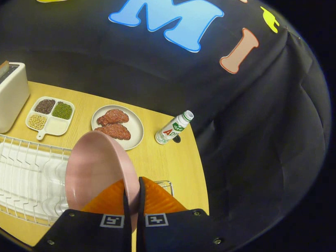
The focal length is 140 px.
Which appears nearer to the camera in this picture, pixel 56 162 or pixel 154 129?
pixel 56 162

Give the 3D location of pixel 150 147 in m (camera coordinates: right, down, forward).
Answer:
(-0.067, 0.098, 0.534)

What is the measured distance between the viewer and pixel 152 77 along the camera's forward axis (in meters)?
0.535

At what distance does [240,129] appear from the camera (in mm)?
786

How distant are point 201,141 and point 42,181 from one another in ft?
3.234

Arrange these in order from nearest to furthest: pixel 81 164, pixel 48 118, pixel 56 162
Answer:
1. pixel 81 164
2. pixel 56 162
3. pixel 48 118

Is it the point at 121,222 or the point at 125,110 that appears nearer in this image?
the point at 121,222

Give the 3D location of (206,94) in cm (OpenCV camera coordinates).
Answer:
(20.8, -18.7, 68.3)

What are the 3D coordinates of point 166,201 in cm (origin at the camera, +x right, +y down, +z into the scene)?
(0.3, 6.7, 9.1)

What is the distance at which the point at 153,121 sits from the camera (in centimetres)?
64.9

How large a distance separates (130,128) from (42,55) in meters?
0.536

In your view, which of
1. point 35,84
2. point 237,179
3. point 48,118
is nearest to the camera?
point 48,118

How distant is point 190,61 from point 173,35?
143mm

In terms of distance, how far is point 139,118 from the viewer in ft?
1.804

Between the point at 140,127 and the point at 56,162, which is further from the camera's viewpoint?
the point at 140,127

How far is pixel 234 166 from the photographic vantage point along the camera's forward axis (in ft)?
2.502

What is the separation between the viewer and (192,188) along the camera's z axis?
507 mm

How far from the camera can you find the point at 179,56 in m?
0.464

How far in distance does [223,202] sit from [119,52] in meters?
1.071

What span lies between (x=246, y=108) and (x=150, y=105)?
60.1 centimetres

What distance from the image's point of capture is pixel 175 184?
48.0cm

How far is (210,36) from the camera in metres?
0.392

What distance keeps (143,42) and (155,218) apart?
1.740ft
